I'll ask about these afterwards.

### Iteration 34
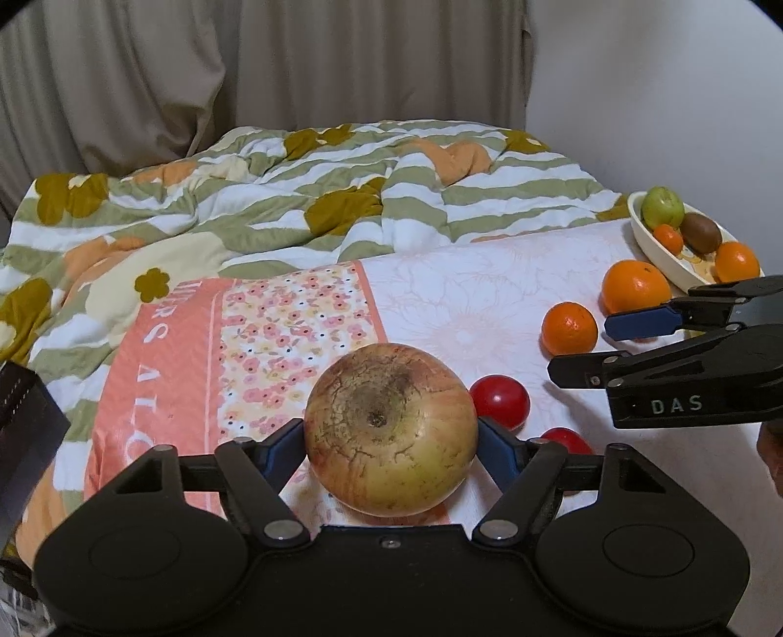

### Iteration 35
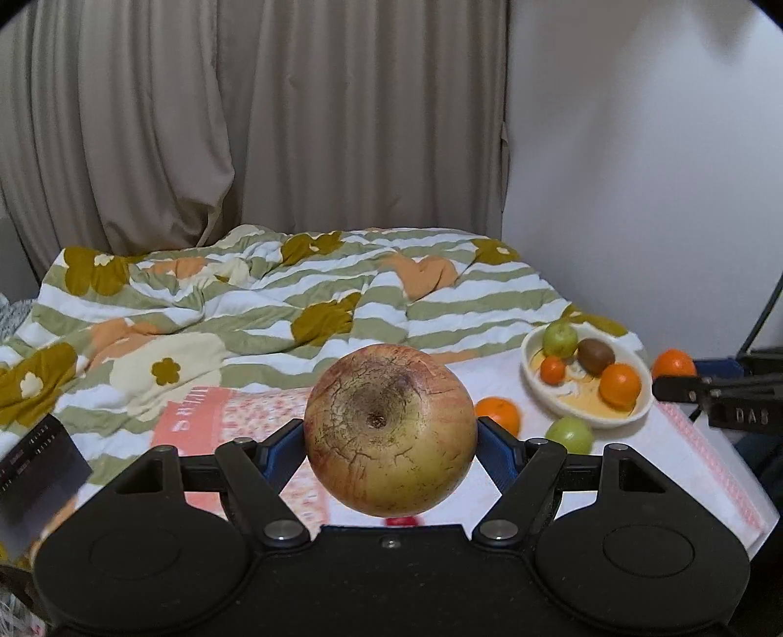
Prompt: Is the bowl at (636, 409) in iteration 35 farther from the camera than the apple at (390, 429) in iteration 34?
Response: yes

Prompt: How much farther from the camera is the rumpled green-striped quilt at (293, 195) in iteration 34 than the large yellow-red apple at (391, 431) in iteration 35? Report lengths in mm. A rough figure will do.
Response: 569 mm

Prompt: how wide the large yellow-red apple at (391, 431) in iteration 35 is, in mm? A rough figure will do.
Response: 67 mm

